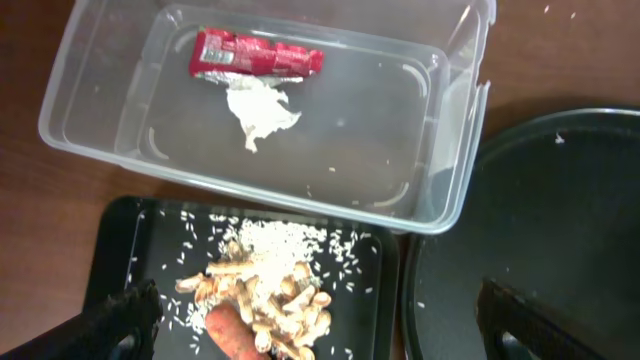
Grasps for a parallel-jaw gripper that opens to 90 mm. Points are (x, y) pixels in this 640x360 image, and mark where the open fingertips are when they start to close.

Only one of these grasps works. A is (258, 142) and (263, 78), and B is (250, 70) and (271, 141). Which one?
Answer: B

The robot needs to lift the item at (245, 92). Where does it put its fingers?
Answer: [[230, 128], [288, 87]]

